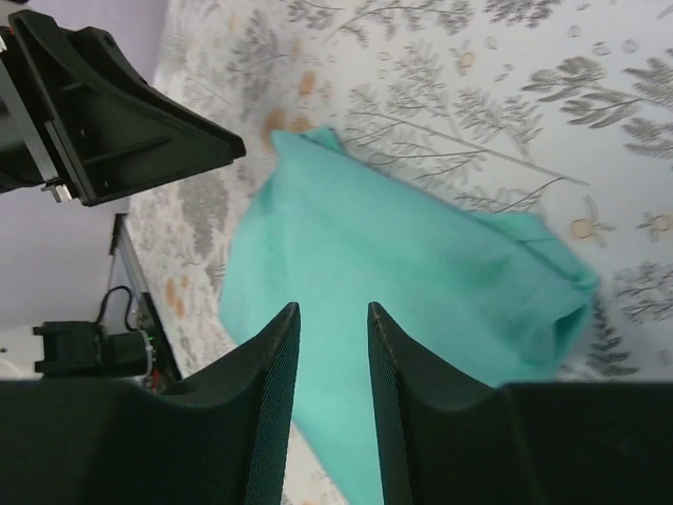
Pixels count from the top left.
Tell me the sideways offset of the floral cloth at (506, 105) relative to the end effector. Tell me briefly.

Best guess: 8.3 centimeters right.

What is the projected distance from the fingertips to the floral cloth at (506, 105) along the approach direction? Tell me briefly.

Roughly 10.3 centimeters.

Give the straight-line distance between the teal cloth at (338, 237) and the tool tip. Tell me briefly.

Distance is 10.2 centimeters.

